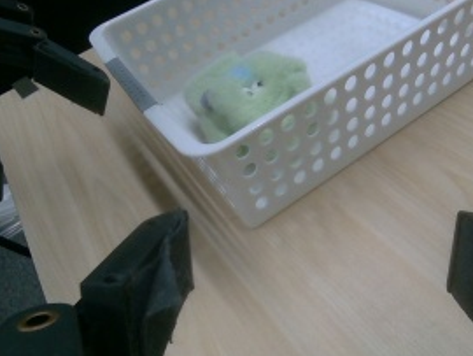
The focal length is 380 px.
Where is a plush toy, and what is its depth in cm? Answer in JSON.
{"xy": [247, 85], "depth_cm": 27.5}
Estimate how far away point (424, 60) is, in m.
0.242
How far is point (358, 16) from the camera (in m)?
0.392
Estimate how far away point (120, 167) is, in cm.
32.2
